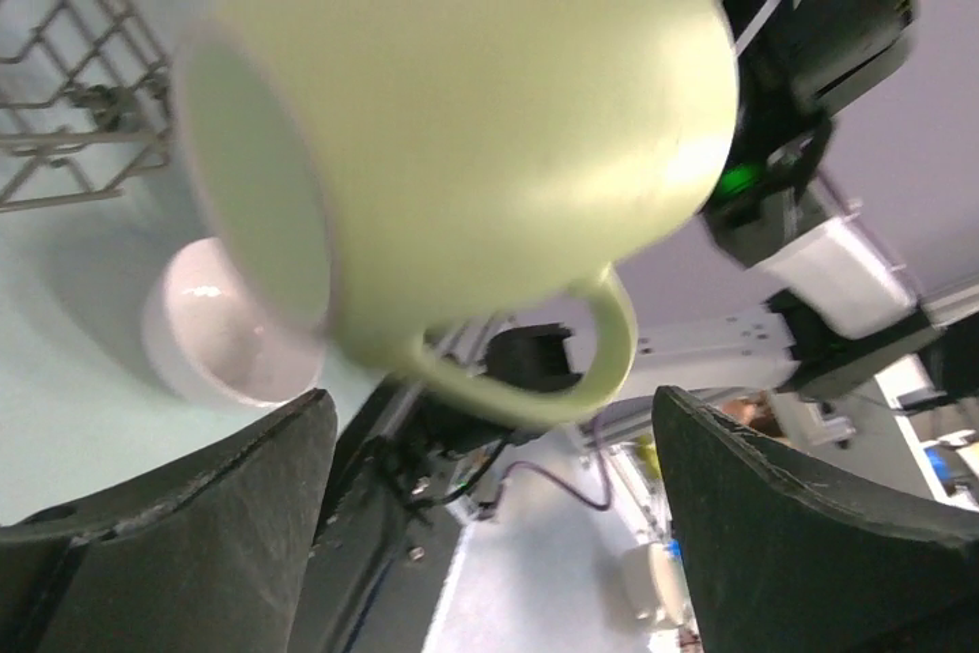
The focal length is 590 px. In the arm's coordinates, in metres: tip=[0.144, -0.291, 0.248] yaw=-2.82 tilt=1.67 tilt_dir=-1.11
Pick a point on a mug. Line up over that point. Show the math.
Mug: at (448, 150)
Where the gripper would land: (14, 625)
Error right in the picture ≈ -0.063 m (as if seen from straight overhead; perspective puts the point's pixel right of the landing spot)
Error up in the picture ≈ -0.015 m (as if seen from straight overhead; perspective puts the point's pixel above the landing spot)
Picture right, in the arm's axes = (cos(yaw), sin(yaw)) = (cos(-2.82), sin(-2.82)) = (-0.949, -0.316)
Picture up, in the arm's axes = (-sin(yaw), cos(yaw)) = (0.316, -0.949)
Move = error right × picture right + error up × picture up = -0.063 × (-0.949, -0.316) + (-0.015) × (0.316, -0.949) = (0.055, 0.034) m
Target = tip + move = (0.144, -0.291) + (0.055, 0.034) = (0.199, -0.257) m
Distance to move = √(0.055² + 0.034²) = 0.065 m
Already lined up (within 0.02 m)? 0.065 ≥ 0.02, so no
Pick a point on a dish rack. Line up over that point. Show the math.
Dish rack: at (42, 80)
Where the gripper would land: (14, 625)
Error right in the picture ≈ -0.153 m (as if seen from straight overhead; perspective puts the point's pixel right of the landing spot)
Error up in the picture ≈ 0.266 m
Picture right, in the arm's axes = (cos(yaw), sin(yaw)) = (cos(-2.82), sin(-2.82)) = (-0.949, -0.316)
Picture up, in the arm's axes = (-sin(yaw), cos(yaw)) = (0.316, -0.949)
Move = error right × picture right + error up × picture up = -0.153 × (-0.949, -0.316) + 0.266 × (0.316, -0.949) = (0.229, -0.204) m
Target = tip + move = (0.144, -0.291) + (0.229, -0.204) = (0.373, -0.495) m
Distance to move = √(0.229² + (-0.204)²) = 0.307 m
Already lined up (within 0.02 m)? 0.307 ≥ 0.02, so no
